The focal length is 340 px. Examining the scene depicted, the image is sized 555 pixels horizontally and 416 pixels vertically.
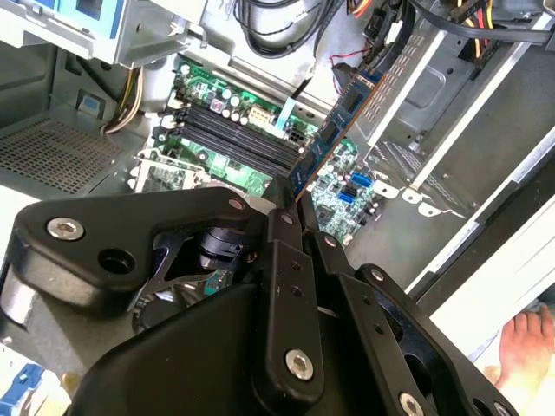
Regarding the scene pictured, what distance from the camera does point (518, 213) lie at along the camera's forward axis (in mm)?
207

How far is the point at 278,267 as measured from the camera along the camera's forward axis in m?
0.087

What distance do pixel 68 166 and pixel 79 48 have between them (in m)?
0.126

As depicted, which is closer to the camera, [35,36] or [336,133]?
[336,133]

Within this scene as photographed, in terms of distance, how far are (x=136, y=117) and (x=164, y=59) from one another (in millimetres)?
65

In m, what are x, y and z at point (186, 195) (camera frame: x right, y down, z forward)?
(-0.027, -0.004, 0.101)

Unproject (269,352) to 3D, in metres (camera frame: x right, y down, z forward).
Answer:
(-0.001, 0.026, 0.062)

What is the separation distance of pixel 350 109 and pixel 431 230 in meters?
0.186

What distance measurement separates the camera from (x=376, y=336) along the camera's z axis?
0.078 metres

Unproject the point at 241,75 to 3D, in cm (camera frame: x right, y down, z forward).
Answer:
(-3.4, -12.5, 32.4)

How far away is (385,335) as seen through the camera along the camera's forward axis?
0.080 meters

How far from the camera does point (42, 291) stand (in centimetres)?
6.4

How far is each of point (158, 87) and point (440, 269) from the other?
294mm

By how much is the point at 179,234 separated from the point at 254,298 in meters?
0.027

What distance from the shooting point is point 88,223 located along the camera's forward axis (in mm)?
73

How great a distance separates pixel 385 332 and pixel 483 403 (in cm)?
2.6

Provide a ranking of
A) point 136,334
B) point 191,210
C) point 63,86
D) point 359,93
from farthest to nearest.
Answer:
point 63,86
point 359,93
point 191,210
point 136,334

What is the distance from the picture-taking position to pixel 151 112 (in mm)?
341

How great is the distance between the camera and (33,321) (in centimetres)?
6.7

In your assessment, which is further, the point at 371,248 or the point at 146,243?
the point at 371,248

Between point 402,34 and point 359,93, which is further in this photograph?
point 402,34

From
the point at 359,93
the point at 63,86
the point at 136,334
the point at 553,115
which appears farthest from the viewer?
the point at 63,86

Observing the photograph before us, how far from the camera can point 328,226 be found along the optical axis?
0.396 metres
